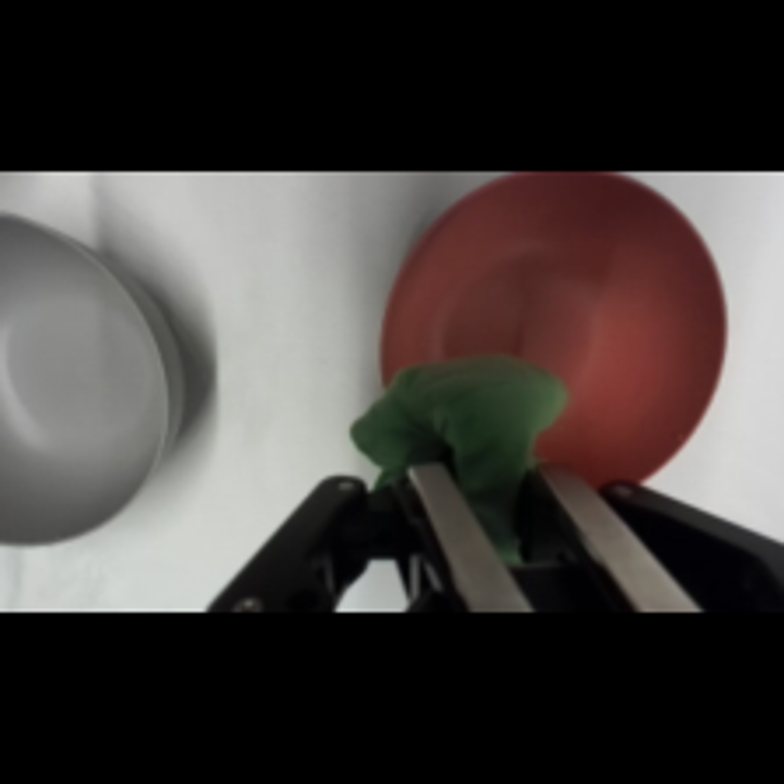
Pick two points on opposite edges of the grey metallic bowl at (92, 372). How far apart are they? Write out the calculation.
Physical size ≈ 16.1 cm
Edge pixels: (90, 530), (91, 257)
Size in pixels = √((91 - 90)² + (530 - 257)²) = 273 px
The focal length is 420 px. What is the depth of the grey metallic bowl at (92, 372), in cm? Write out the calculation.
Depth = focal length × physical size / size in pixels = 420 × 16.1 / 273 = 24.8 cm
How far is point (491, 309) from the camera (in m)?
0.262
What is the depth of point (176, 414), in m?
0.239
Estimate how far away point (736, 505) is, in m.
0.301
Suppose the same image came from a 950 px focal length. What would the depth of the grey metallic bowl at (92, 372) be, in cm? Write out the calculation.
Depth = focal length × physical size / size in pixels = 950 × 16.1 / 273 = 56.0 cm
